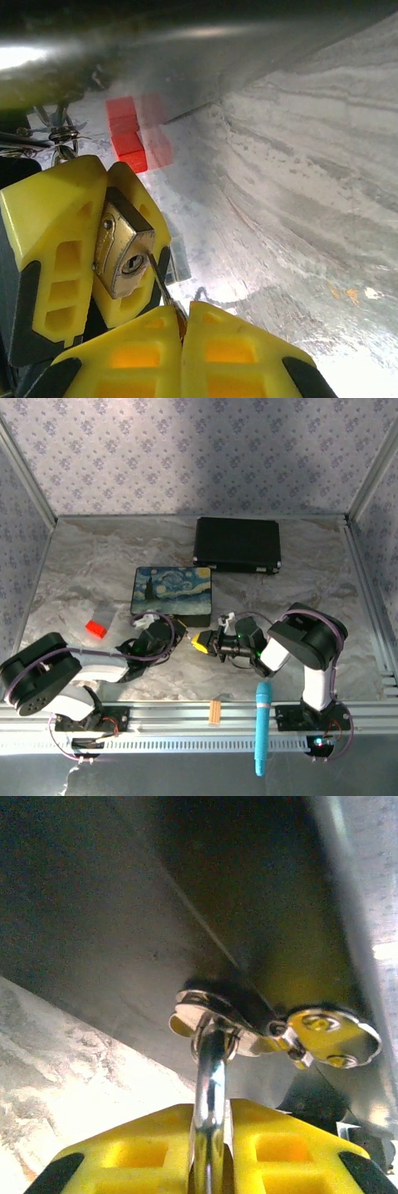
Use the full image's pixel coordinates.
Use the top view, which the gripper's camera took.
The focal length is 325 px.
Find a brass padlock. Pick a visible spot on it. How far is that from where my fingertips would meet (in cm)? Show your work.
Where the fingertips would meet: pixel (181, 321), depth ~ 9.3 cm
Brass padlock: pixel (123, 249), depth ~ 10.0 cm
Ahead = object depth - fingertip depth = 10.0 - 9.3 = 0.7 cm
Right of the fingertips ~ -1.8 cm
Down from the fingertips ~ -2.0 cm
Distance = sqrt(ahead**2 + right**2 + down**2) = sqrt(0.7**2 + (-1.8)**2 + (-2.0)**2) = 2.8 cm
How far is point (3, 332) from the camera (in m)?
0.107
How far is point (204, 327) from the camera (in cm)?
7.6
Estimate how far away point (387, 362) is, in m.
0.074
